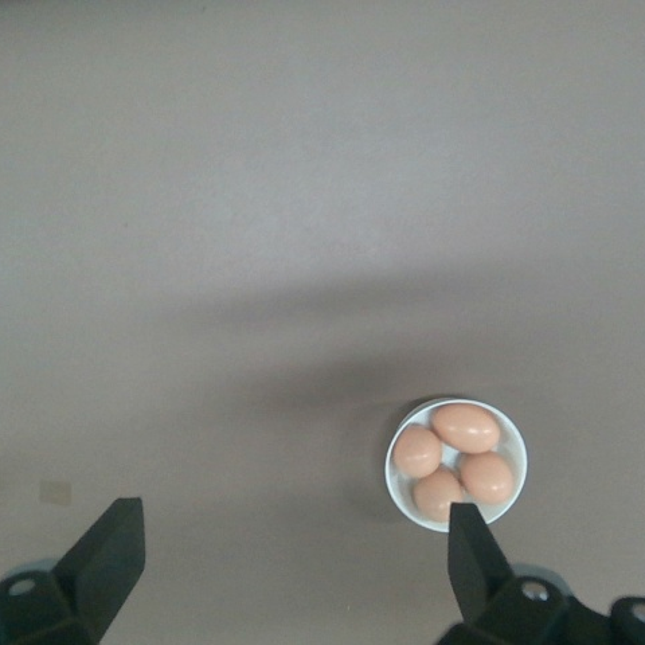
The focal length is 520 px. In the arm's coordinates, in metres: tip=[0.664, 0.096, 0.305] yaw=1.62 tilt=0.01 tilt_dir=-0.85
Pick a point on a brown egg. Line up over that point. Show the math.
Brown egg: pixel (437, 491)
Where the gripper would land: (322, 349)
Gap right in the image ≈ 0.097 m
Gap up in the image ≈ -0.115 m
Image right, in the arm's axes = (cos(yaw), sin(yaw)) = (cos(1.62), sin(1.62)) = (-0.049, 0.999)
Image up, in the arm's axes = (-sin(yaw), cos(yaw)) = (-0.999, -0.049)
Move = gap right · image right + gap up · image up = 0.097 · (-0.049, 0.999) + (-0.115) · (-0.999, -0.049) = (0.110, 0.103) m
Goal = tip + move = (0.664, 0.096) + (0.110, 0.103) = (0.774, 0.199) m
Length of the move = √(0.110² + 0.103²) = 0.151 m
Lined up before moving (within 0.02 m)? 0.151 ≥ 0.02, so no
